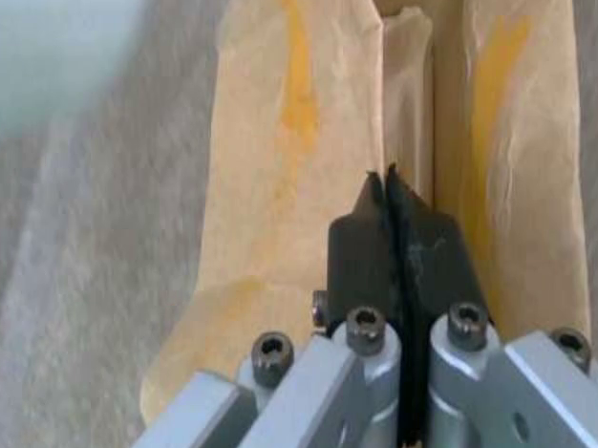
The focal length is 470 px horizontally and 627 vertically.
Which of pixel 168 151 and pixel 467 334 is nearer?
pixel 467 334

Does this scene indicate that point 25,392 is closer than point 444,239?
No

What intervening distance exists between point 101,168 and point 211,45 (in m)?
0.156

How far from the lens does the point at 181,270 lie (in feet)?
1.389

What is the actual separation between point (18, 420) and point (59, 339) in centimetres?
7.4

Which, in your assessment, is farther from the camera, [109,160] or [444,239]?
[109,160]

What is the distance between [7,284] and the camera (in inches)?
21.74

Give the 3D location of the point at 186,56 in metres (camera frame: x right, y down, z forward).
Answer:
(-0.112, -0.126, 0.477)

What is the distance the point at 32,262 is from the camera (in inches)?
21.08

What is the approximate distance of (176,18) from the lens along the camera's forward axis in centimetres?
49.7

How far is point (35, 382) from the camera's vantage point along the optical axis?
0.490 m

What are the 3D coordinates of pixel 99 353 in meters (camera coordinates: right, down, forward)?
(-0.183, 0.090, 0.453)

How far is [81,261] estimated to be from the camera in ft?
1.622

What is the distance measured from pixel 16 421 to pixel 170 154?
25.4 centimetres

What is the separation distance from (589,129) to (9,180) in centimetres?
61.9

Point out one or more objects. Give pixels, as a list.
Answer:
- bag [419,81]

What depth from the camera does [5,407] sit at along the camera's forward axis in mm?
508

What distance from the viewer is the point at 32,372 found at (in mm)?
497
